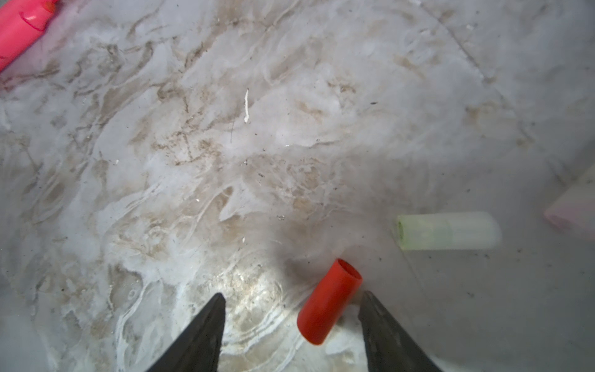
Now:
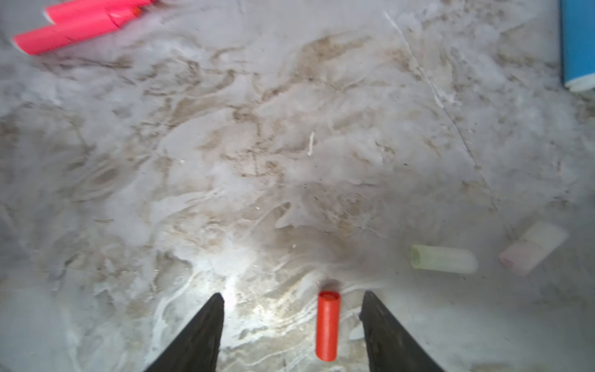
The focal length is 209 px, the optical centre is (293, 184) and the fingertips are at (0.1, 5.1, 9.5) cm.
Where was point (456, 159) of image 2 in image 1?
[450, 76]
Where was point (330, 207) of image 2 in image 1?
[279, 183]
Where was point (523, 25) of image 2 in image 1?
out of view
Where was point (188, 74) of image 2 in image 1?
[109, 61]
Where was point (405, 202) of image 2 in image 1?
[379, 157]
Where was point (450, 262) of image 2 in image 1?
[455, 235]
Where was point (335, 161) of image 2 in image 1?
[278, 122]
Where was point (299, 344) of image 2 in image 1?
[266, 361]
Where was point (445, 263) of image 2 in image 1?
[447, 237]
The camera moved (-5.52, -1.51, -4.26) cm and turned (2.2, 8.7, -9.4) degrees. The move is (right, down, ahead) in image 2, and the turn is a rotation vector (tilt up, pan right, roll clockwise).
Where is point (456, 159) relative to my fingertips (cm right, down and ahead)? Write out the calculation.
Same point in image 1: (450, 76)
Lens distortion: small, but non-square pixels can throw off triangulation
Depth ~ 15.6 cm
Right of the camera = (x - centre x) * depth / focal length = (456 - 293) * 15.6 / 209 = 12.2 cm
Down from the camera = (y - centre y) * depth / focal length = (159 - 184) * 15.6 / 209 = -1.9 cm
From the fingertips = (right, down, depth) - fingertips = (12.2, -1.9, 15.6) - (0.1, 5.1, 9.5) = (12.1, -7.0, 6.1) cm
Between the fingers? no
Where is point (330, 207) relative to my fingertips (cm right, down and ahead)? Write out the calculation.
Same point in image 1: (279, 183)
Lens distortion: small
Without the rotation = (279, 183) rotated by (-2.2, -8.7, 9.4) degrees = (246, 186)
Disparity in x = 246 - 330 = -84 px
Pixels from centre = 246 - 293 = -47 px
Depth = (focal length * move right - pixels from centre * move ahead) / disparity = (209 * (-5.52) - (-47) * (-4.26)) / (-84) = (-1153.68 - 200.22) / (-84) = -1353.9 / (-84) = 16.1 cm
Right of the camera ~ 2.9 cm
Down from the camera ~ 1.6 cm
From the fingertips = (right, down, depth) - fingertips = (2.9, 1.6, 16.1) - (0.1, 5.1, 9.5) = (2.8, -3.5, 6.6) cm
Between the fingers? no
